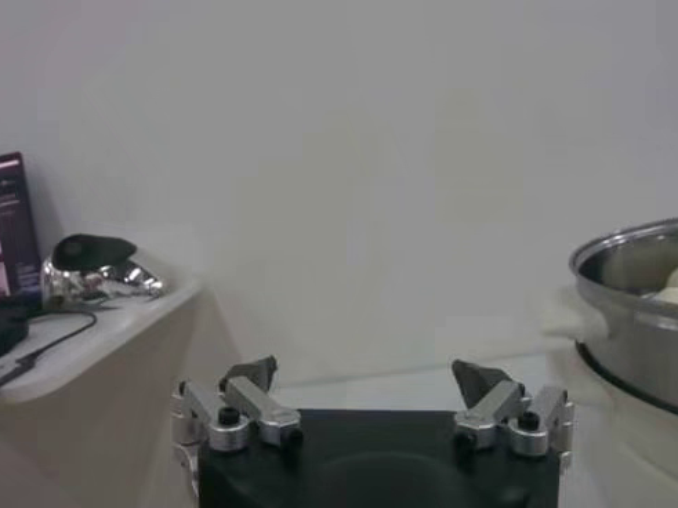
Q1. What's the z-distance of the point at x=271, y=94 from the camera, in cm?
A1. 67.8 centimeters

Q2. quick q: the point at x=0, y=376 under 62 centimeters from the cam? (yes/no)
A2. yes

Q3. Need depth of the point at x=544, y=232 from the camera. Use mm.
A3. 650 millimeters

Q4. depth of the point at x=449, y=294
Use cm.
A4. 68.2 centimeters

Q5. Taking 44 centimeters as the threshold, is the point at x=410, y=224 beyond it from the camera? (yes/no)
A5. yes

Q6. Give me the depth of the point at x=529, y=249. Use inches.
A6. 25.9 inches

